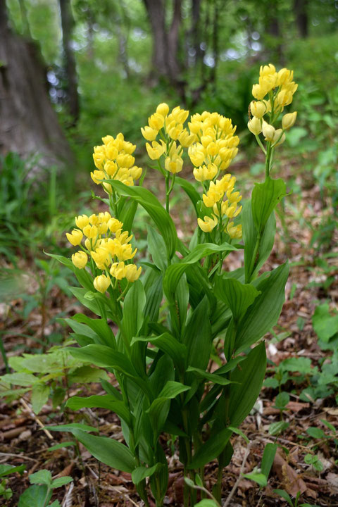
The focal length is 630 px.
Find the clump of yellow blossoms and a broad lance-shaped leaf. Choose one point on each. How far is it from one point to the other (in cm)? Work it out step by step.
Clump of yellow blossoms: pixel (213, 165), depth ≈ 61.3 cm
Broad lance-shaped leaf: pixel (263, 308), depth ≈ 63.3 cm
Difference across the image ≈ 15.0 cm
Depth difference = 63.3 - 61.3 = 2.0 cm
Straight-line distance = √(difference across the image² + depth difference²) = √(15.0² + 2.0²) = 15.1 cm
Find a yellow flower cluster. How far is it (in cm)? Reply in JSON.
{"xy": [104, 248], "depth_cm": 56.8}
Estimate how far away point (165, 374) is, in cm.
63.6
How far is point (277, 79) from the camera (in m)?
0.590
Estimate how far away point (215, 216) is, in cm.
61.4
